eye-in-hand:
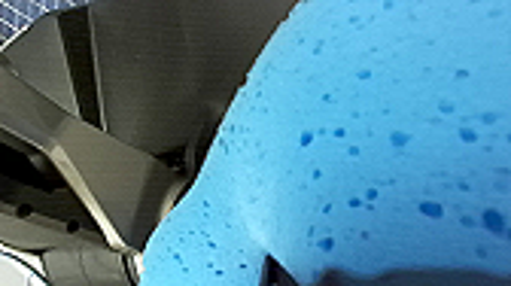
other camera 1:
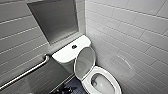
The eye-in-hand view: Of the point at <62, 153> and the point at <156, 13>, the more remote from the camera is the point at <156, 13>.
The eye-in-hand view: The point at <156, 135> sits 34.1 centimetres from the camera.
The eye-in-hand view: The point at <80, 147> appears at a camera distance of 18.8 centimetres.
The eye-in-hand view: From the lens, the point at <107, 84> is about 37.0 centimetres away.
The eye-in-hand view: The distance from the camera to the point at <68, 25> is 35.9 centimetres.
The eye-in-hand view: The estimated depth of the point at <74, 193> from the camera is 18.9 centimetres.
